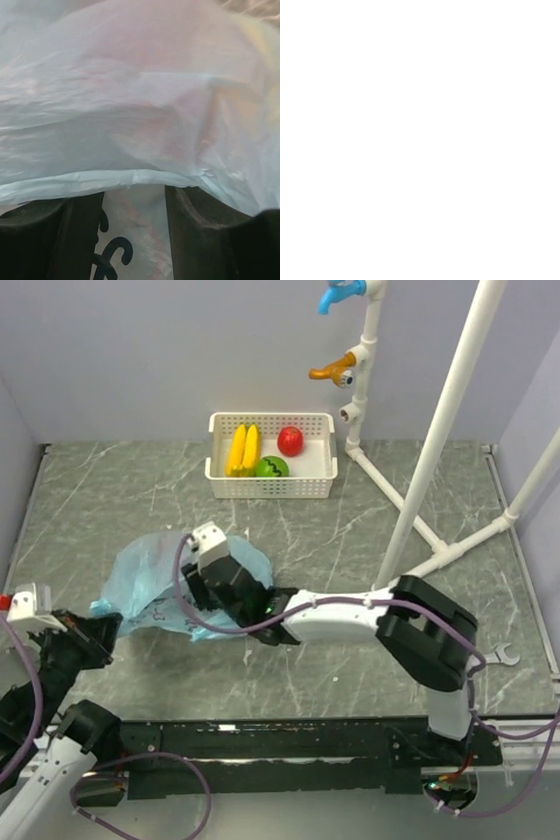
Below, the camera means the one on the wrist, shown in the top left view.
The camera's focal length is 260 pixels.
Question: How far is the fake fruits located at <160, 47> laterally from where the fingertips are?
Answer: Right: 0.020 m

Question: Measured only along the gripper's pointing direction, how far away from the fingertips is the fake fruits located at <160, 47>?
Answer: Approximately 0.108 m

